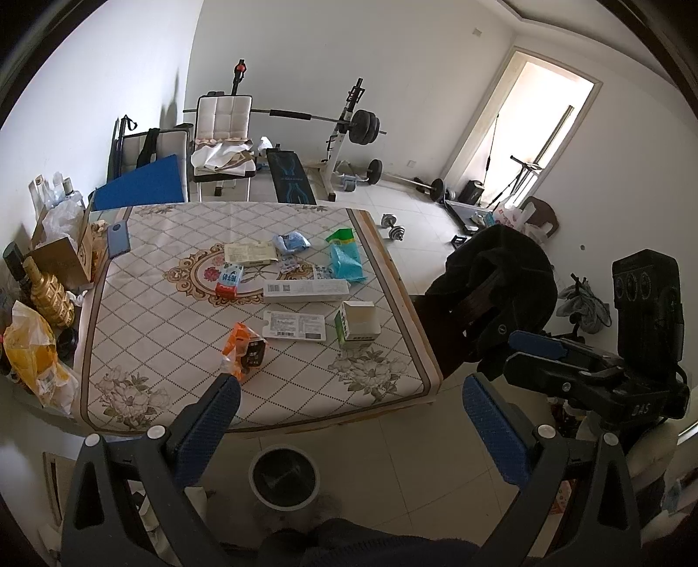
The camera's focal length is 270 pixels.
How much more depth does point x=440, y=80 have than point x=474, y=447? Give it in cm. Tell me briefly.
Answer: 64cm.
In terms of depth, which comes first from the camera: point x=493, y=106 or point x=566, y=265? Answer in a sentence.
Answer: That's point x=566, y=265.
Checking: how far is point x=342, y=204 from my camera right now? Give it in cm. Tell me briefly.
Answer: Depth: 226cm.
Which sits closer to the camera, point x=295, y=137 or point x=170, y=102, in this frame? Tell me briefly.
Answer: point x=170, y=102
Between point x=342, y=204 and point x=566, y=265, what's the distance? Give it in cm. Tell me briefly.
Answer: Estimated: 197cm.
